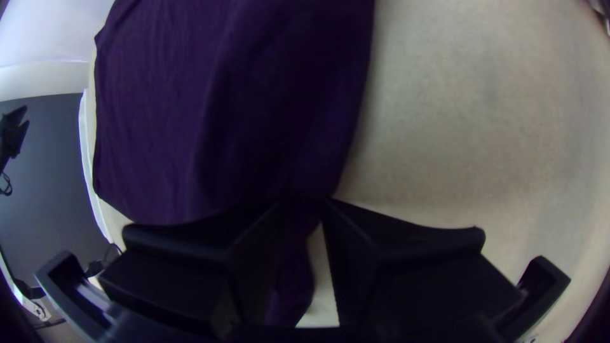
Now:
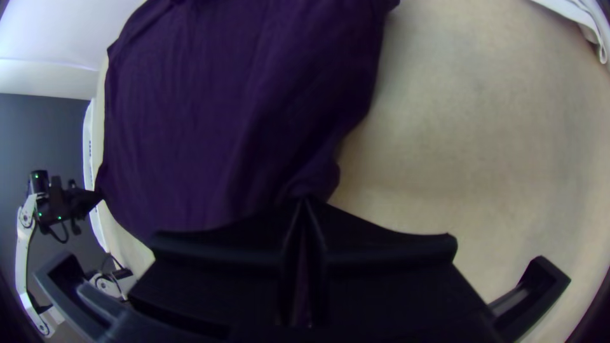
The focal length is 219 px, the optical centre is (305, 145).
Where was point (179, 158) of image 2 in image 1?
[165, 135]
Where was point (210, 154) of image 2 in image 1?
[194, 126]
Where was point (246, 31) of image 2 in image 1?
out of view
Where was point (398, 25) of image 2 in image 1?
out of view
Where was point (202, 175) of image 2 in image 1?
[188, 150]
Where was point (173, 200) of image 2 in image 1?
[163, 180]
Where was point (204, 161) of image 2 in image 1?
[190, 135]
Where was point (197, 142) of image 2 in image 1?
[182, 116]
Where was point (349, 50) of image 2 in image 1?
out of view
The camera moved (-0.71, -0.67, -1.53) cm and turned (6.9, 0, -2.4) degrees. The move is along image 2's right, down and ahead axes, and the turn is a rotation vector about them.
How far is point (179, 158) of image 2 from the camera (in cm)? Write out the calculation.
Match in image 1: (165, 135)
Lens distortion: too large to triangulate
Depth by eye ≈ 19.4 cm
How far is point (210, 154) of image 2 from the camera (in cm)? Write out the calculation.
Match in image 1: (194, 126)
Lens distortion: too large to triangulate
Depth by eye ≈ 17.7 cm
